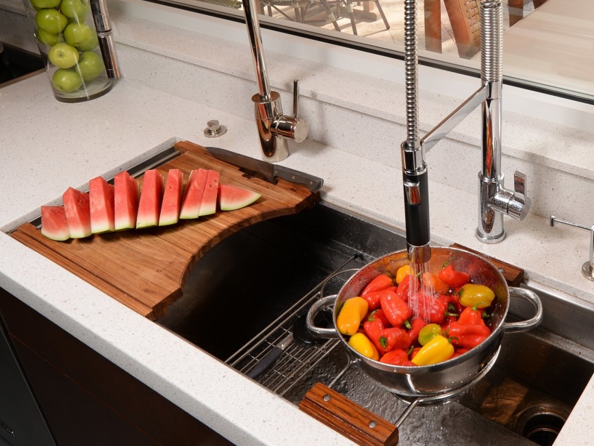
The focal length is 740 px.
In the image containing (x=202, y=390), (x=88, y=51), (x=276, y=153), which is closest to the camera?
(x=202, y=390)

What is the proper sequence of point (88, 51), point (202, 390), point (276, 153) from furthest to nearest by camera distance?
point (88, 51), point (276, 153), point (202, 390)

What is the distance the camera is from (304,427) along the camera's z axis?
0.92 metres

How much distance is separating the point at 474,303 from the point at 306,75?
0.65m

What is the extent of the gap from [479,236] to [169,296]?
0.48 meters

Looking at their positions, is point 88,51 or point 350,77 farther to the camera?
point 88,51

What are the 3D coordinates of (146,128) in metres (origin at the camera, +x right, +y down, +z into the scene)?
(-0.31, -0.21, 1.66)

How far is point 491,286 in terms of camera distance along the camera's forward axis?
1.04 metres

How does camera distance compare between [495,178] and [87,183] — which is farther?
[87,183]

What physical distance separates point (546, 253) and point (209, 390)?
517 mm

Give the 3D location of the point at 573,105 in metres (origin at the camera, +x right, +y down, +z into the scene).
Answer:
(0.45, -0.19, 1.13)

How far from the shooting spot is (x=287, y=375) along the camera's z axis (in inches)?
46.7

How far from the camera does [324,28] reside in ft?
4.99

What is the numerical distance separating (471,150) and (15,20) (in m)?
1.48

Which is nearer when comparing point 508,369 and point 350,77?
point 508,369

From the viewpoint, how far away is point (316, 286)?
4.39ft

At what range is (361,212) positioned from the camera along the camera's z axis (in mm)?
1287

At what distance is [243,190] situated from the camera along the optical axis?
1.37 m

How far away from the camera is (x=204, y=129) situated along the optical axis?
1.62m

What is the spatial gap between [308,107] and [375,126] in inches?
6.6

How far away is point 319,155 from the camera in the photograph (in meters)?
1.45

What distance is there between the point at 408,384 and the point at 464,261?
0.19 metres

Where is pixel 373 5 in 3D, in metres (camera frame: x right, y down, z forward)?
(0.15, -0.43, 1.41)
